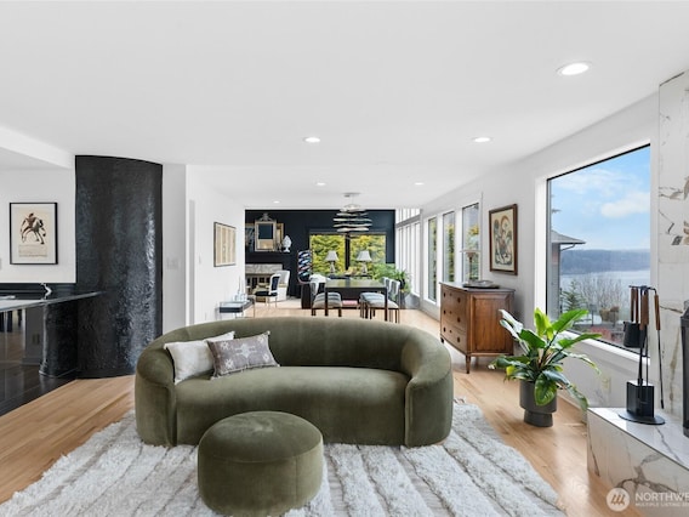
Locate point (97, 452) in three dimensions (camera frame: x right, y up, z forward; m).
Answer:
(-1.61, -1.26, 2.80)

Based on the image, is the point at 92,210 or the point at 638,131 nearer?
the point at 638,131

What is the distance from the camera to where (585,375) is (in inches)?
150

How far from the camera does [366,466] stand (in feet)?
8.75

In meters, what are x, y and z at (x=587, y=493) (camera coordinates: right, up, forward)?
(1.33, -1.28, 2.44)

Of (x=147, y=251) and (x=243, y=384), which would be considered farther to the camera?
(x=147, y=251)

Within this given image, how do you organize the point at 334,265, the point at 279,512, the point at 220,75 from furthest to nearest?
the point at 334,265, the point at 220,75, the point at 279,512

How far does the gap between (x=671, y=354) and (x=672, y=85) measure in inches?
63.5

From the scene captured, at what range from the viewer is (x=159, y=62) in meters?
2.35

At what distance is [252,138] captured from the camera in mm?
3949

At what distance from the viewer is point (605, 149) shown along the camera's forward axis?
11.4ft

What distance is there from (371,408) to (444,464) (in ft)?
1.83

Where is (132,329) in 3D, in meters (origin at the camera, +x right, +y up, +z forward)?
(-2.33, -0.78, 4.75)

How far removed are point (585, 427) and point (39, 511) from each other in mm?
3560

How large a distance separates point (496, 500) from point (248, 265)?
1056cm

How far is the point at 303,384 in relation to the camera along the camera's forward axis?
3.04 m

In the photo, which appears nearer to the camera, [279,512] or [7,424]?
[279,512]

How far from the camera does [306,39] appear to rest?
6.98 ft

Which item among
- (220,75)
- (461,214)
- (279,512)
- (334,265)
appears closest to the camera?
(279,512)

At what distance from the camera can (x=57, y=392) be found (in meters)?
4.10

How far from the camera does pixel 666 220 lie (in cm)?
278

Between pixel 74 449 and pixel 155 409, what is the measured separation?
0.60 meters

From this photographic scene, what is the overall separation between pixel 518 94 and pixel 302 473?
2623mm
